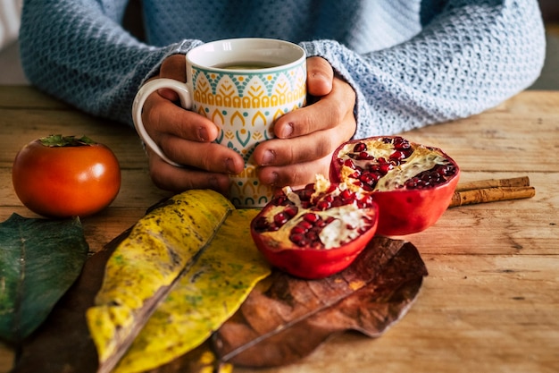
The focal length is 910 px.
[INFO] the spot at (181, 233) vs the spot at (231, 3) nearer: The spot at (181, 233).
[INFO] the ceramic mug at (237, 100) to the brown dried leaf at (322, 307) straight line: 0.153 meters.
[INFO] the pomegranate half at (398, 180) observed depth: 0.597 meters.
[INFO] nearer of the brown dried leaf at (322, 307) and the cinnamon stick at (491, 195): The brown dried leaf.
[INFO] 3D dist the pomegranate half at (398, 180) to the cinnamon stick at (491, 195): 0.095 meters.
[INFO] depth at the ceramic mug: 0.600 meters.
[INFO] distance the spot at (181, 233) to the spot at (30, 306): 0.102 meters.
